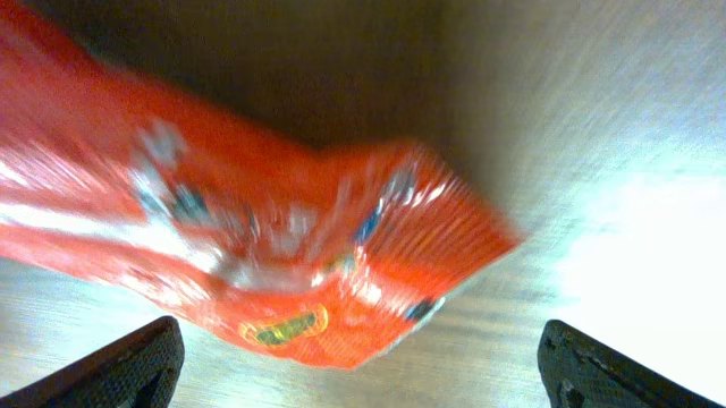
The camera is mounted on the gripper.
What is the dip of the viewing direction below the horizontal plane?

59 degrees

